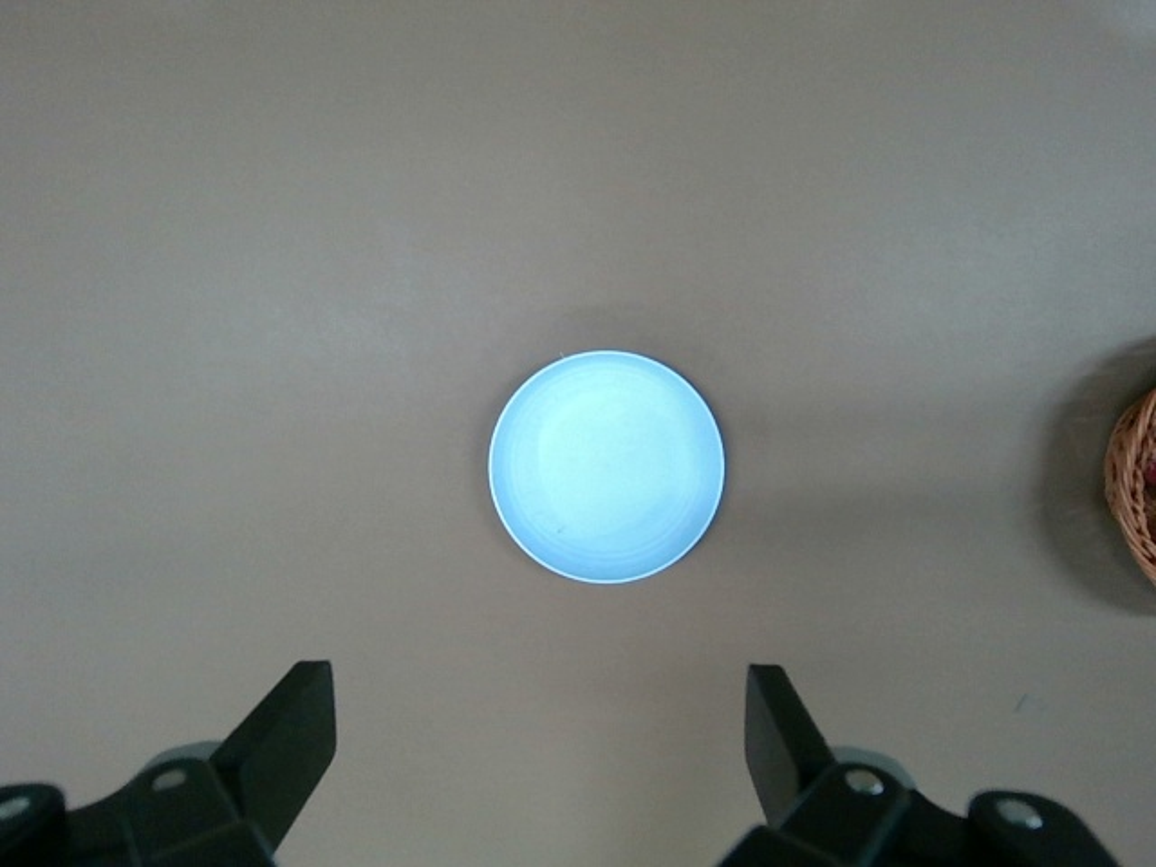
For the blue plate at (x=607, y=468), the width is 0.201 m.
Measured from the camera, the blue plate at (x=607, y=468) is 0.608 m away.
